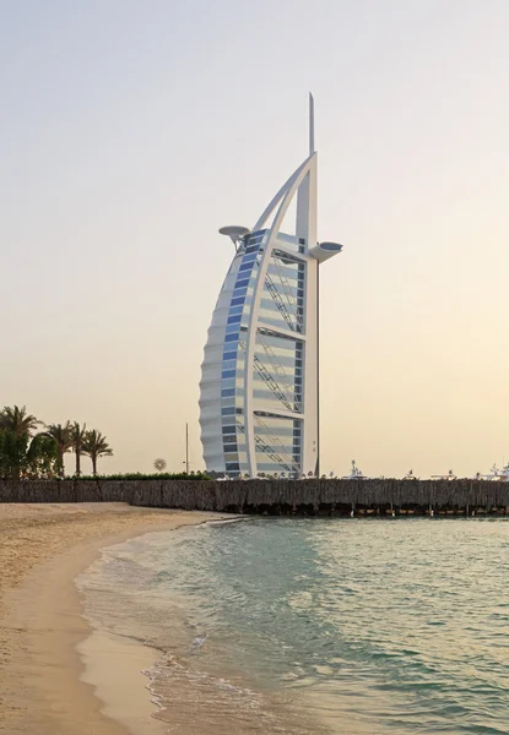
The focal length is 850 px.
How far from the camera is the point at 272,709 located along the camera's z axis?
9.59 m

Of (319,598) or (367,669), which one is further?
(319,598)

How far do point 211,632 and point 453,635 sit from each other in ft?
14.7

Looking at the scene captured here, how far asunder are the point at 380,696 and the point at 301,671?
157cm

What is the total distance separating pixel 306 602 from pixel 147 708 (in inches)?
451

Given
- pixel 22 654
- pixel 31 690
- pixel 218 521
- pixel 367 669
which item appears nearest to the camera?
pixel 31 690

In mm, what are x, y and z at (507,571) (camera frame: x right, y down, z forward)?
(8850, 7153, 29766)

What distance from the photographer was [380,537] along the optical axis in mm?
47875

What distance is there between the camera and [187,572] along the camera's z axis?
26.1 meters

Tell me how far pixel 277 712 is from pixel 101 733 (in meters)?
2.60

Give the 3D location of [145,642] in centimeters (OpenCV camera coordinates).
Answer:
(-172, 433, 1335)

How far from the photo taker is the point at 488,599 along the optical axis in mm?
21406

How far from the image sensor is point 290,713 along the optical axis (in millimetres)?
9469

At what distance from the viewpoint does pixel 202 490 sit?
230 ft

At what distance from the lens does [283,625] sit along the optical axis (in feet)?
53.8

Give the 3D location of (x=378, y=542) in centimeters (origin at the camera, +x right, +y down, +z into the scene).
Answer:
(635, 895, 4353)

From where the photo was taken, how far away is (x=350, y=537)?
4712 centimetres

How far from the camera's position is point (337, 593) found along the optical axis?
21.7m

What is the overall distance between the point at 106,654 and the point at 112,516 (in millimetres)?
43989

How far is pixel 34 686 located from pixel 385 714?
3.99 m

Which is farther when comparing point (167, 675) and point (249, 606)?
point (249, 606)

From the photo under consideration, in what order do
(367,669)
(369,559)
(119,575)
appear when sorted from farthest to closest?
(369,559), (119,575), (367,669)

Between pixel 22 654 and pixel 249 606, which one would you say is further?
pixel 249 606
